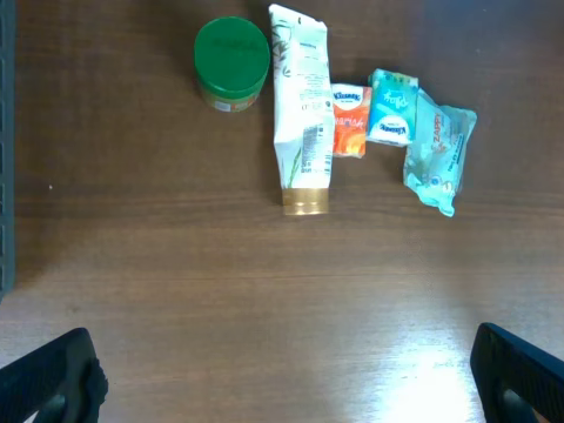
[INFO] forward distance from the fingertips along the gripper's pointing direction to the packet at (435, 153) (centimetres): 33
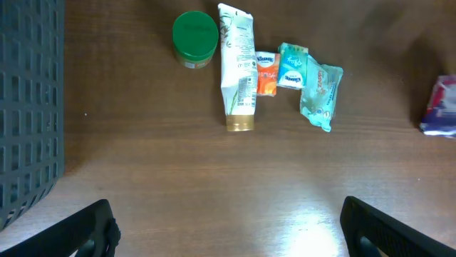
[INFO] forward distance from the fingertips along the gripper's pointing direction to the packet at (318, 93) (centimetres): 33
